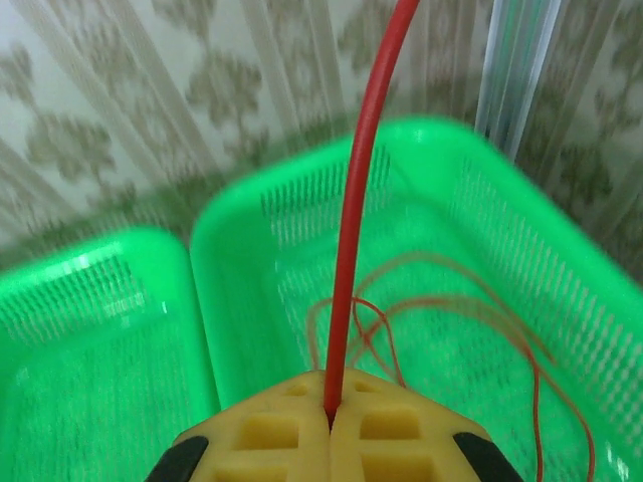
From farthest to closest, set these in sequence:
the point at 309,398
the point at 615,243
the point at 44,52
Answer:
the point at 615,243, the point at 44,52, the point at 309,398

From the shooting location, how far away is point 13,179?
1.100ft

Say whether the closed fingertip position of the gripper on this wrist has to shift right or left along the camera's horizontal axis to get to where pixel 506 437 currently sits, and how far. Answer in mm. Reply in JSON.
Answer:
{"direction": "right", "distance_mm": 134}

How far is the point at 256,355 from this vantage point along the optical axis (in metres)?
0.301

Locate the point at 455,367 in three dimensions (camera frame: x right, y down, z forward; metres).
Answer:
(0.108, 0.104, 0.323)

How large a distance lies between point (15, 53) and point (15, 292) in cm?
19.9

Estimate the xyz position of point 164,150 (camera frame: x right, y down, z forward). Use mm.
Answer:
(-150, -85, 365)

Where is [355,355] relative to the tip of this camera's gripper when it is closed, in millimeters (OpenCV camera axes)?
(25, 64, 247)

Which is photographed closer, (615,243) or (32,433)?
(32,433)

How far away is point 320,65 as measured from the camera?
1.173 feet

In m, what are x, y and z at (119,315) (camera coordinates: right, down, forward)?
(-0.209, 0.076, 0.396)

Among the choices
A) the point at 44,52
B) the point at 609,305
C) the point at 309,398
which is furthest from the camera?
the point at 44,52

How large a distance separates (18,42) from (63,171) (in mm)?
110

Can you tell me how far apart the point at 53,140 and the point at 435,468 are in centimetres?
37.8

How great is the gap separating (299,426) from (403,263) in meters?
0.328

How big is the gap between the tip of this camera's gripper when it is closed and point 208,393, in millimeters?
183

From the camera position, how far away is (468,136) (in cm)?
34.2

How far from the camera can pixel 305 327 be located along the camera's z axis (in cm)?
36.6

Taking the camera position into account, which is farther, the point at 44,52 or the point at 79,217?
the point at 79,217

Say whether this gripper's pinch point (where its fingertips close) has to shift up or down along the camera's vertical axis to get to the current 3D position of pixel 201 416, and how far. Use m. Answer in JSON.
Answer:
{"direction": "down", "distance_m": 0.073}

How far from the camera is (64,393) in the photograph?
0.370m

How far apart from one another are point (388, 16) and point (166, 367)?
1.242ft

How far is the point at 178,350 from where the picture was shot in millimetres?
375

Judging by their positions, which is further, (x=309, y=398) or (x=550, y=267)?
(x=550, y=267)

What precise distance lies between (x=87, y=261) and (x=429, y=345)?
310 millimetres

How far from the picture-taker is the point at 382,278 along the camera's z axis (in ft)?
1.249

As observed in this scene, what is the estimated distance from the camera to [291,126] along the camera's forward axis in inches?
15.54
